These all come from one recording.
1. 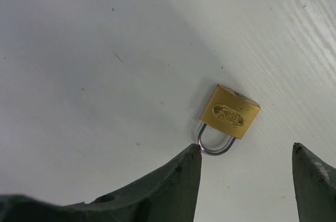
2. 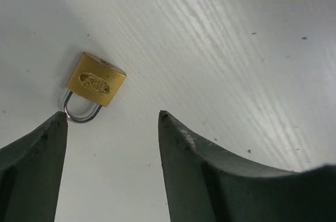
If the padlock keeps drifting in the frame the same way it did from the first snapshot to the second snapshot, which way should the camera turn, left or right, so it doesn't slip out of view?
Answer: left
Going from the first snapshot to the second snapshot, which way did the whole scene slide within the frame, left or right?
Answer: left
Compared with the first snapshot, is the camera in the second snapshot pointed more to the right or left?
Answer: right
